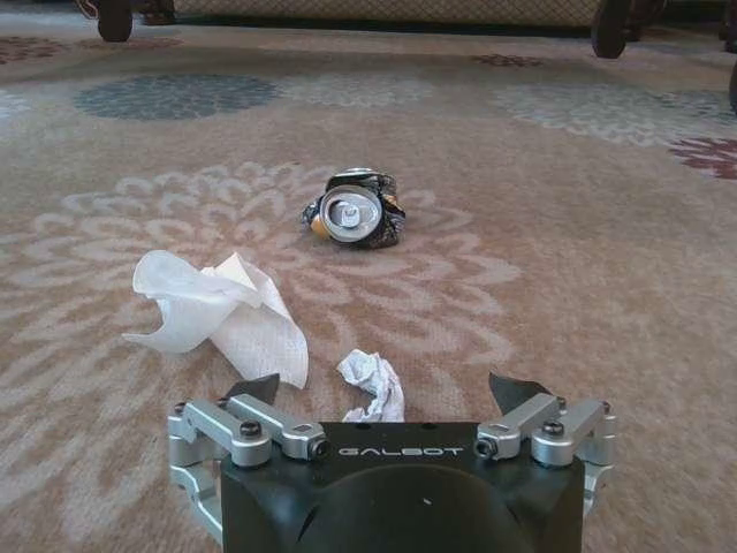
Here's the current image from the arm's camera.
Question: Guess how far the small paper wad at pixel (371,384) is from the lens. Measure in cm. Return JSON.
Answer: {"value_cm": 25.1}

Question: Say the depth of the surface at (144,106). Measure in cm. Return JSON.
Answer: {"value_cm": 76.8}

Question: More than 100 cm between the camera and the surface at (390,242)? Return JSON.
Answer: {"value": false}

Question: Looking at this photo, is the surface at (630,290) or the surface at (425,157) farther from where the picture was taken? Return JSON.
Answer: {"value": "surface at (425,157)"}

